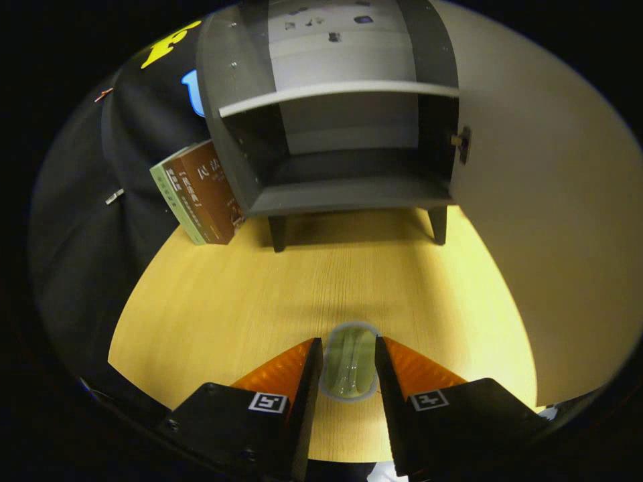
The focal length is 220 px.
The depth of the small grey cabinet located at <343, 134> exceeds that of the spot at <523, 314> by 14 inches.
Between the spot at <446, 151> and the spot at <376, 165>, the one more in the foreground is the spot at <446, 151>.
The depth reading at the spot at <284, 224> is 16 inches.
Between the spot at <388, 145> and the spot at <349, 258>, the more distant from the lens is the spot at <388, 145>.
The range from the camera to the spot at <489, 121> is 5 inches.
